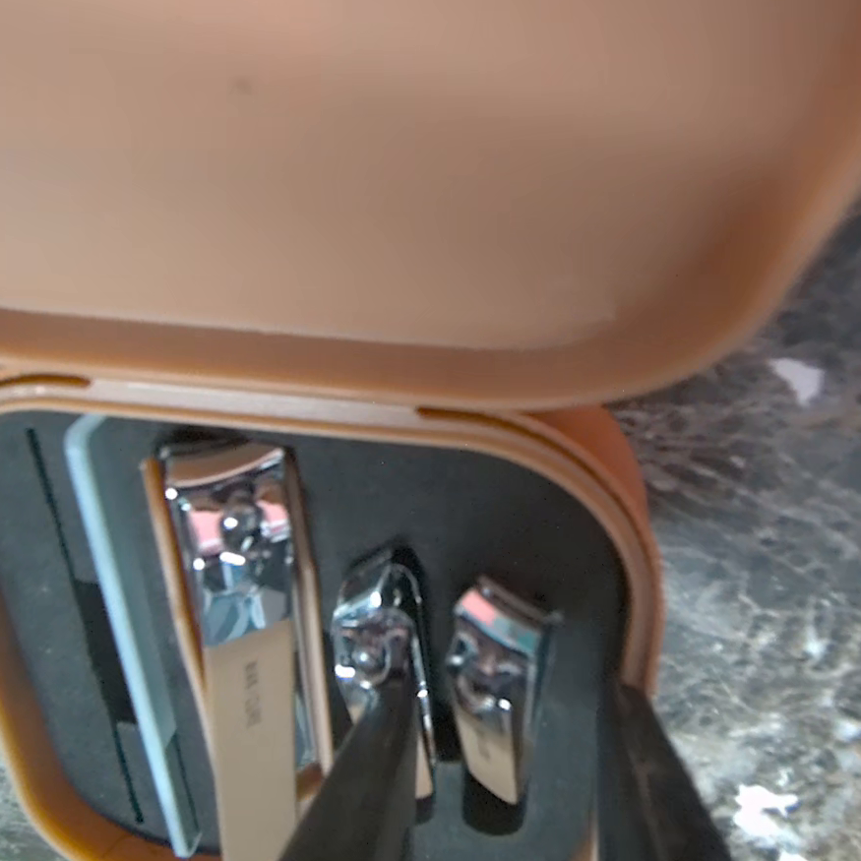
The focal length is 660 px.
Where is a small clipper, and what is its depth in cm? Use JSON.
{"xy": [500, 639], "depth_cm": 9.5}
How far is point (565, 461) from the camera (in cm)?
8.3
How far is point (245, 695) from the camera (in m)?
0.104
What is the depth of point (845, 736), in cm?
12.4
